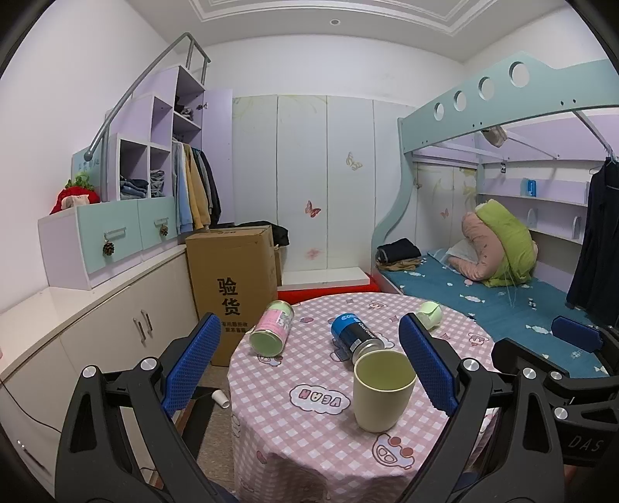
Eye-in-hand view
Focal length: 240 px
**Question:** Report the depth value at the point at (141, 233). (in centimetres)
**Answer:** Around 89.8 cm

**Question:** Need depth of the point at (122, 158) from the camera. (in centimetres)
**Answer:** Around 88.8 cm

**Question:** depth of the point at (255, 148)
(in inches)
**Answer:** Around 68.2 in

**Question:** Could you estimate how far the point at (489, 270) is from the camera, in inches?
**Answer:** Around 50.0 in

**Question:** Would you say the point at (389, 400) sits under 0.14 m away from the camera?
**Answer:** No

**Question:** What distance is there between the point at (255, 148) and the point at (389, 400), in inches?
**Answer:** Around 73.7 in

